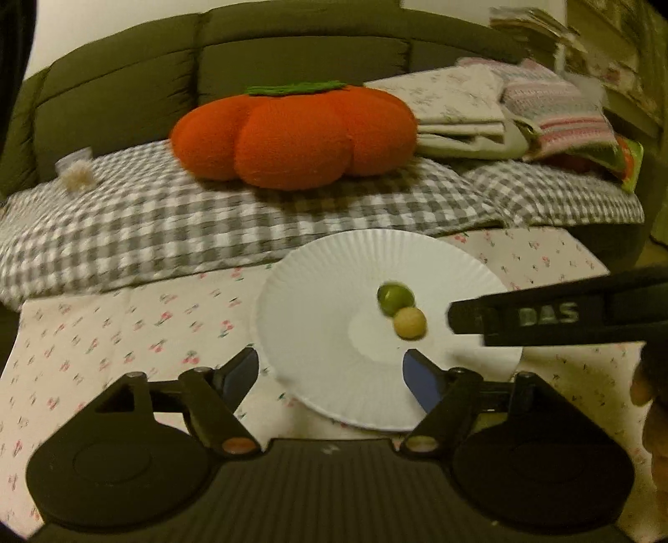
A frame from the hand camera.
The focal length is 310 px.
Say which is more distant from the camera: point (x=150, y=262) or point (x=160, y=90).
Point (x=160, y=90) is more distant.
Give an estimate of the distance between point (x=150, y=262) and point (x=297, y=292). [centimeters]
Estimated: 17.8 cm.
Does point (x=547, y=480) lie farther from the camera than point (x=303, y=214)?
no
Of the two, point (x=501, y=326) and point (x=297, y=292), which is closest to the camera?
Point (x=501, y=326) is in front.
